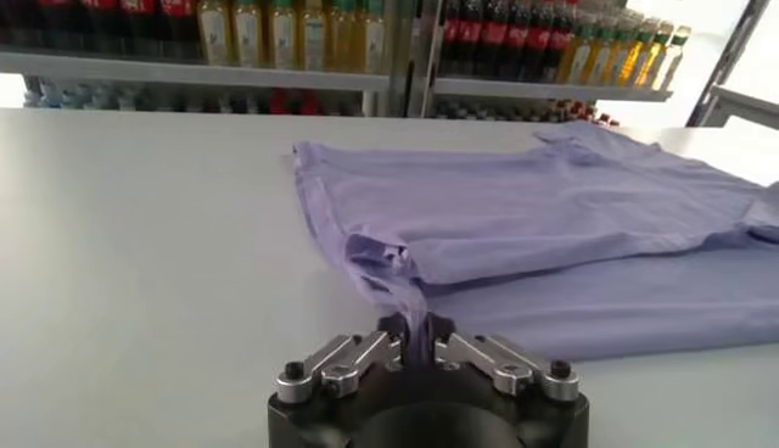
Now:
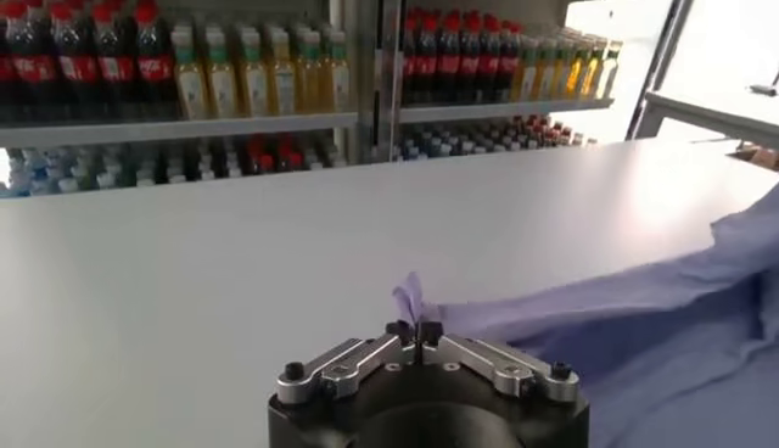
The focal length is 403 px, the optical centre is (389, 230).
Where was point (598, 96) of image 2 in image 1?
[655, 87]
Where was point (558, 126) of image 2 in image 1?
[604, 117]
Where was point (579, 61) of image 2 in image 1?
[640, 45]
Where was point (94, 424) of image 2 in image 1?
out of view
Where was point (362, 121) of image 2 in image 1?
[393, 86]
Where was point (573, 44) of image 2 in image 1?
[635, 25]
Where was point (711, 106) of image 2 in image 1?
out of view
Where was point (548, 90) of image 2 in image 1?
[600, 74]
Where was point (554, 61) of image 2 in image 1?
[611, 42]
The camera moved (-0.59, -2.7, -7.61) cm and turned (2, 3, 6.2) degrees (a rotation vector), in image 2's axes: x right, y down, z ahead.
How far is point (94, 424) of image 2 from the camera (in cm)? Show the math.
Same point in image 1: out of view, so can't triangulate
Depth by eye ≈ 24.7 cm
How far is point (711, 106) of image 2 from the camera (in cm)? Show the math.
Same point in image 1: out of view, so can't triangulate
Depth by eye ≈ 117.7 cm
